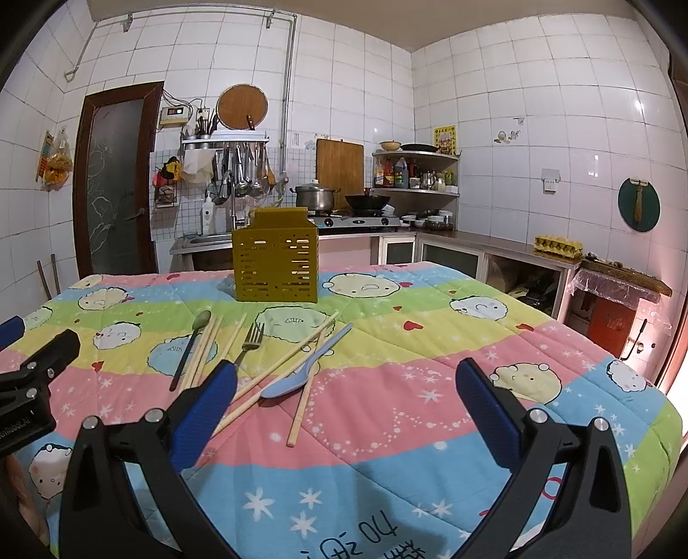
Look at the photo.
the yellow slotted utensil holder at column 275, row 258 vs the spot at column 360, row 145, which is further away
the spot at column 360, row 145
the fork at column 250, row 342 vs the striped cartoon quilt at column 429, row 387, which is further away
the fork
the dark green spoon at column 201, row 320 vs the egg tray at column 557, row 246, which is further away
the egg tray
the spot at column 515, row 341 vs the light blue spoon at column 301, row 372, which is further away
the spot at column 515, row 341
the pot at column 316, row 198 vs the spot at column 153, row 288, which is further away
the pot at column 316, row 198
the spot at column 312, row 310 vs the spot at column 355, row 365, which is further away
the spot at column 312, row 310
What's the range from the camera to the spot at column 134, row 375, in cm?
21.8 centimeters
